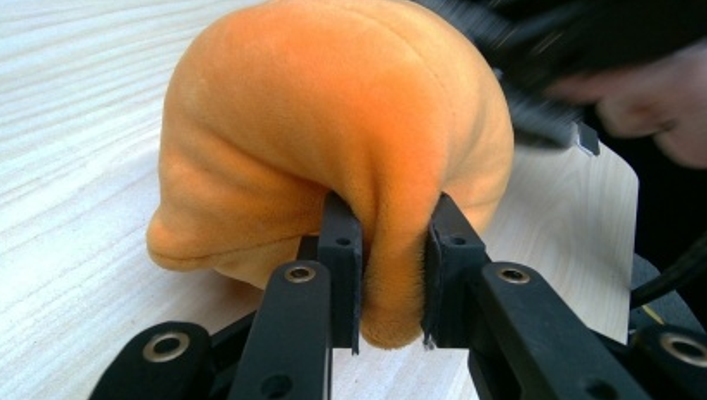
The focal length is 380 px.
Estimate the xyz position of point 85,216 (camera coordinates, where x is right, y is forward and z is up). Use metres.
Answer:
(-0.110, 0.152, -0.007)

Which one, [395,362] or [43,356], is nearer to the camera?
[43,356]

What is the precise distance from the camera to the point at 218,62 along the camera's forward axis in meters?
0.082

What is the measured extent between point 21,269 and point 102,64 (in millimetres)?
122

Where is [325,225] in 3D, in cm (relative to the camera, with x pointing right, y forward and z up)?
(-0.6, 8.4, -0.6)

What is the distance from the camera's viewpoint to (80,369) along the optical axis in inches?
4.83

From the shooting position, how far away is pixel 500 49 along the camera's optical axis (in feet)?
0.588

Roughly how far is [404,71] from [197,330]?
0.061 meters

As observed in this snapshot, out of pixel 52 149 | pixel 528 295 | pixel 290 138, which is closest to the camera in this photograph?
pixel 528 295

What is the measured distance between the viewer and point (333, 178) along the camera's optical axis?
0.088 m

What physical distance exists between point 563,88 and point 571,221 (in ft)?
0.433

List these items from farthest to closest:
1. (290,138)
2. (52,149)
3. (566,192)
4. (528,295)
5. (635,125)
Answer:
(566,192), (635,125), (52,149), (290,138), (528,295)

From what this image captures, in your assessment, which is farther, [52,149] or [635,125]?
[635,125]

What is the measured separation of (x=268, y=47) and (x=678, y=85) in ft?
0.630

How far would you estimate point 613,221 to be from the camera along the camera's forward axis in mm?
302

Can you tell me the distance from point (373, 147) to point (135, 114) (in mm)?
165

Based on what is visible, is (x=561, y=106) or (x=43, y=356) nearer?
(x=43, y=356)

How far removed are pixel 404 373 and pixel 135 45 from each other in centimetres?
23.3

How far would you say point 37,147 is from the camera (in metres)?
0.162

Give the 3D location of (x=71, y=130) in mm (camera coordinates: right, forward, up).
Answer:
(-131, 173, 33)

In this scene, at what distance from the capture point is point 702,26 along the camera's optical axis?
148mm

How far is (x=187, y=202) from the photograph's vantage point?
3.86 inches

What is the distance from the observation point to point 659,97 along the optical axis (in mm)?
181
